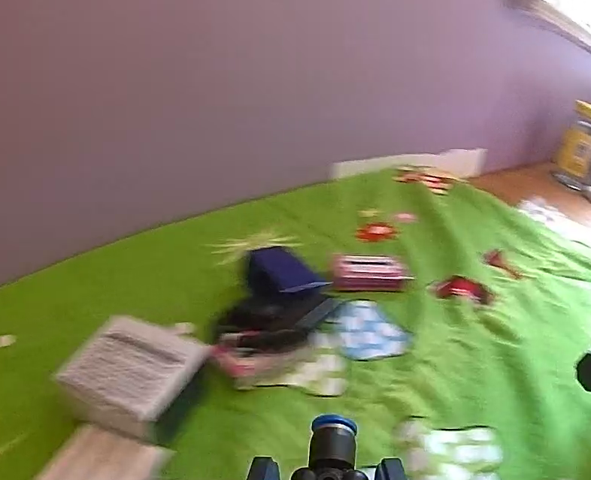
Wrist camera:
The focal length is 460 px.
Weighing the spot at (210, 70) against the spot at (573, 93) for camera distance, the nearer is the spot at (210, 70).
The image puts the spot at (246, 20) at a depth of 319 mm.
From the spot at (418, 222) to the spot at (210, 70) it is 210 mm.
Of the spot at (50, 321) and the spot at (153, 374), the one with the larger depth is the spot at (50, 321).
The vector from the spot at (246, 20) to the spot at (68, 202) has a length of 179 mm.
The distance from the camera to the spot at (68, 202) comes out to 289 mm.
